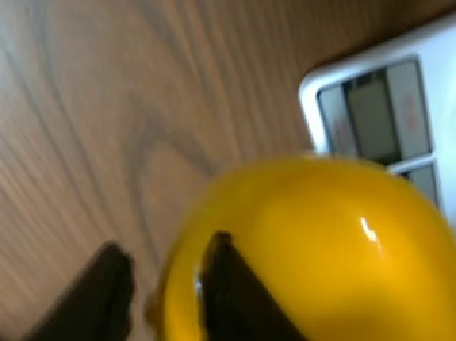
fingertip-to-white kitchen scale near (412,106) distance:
20 cm
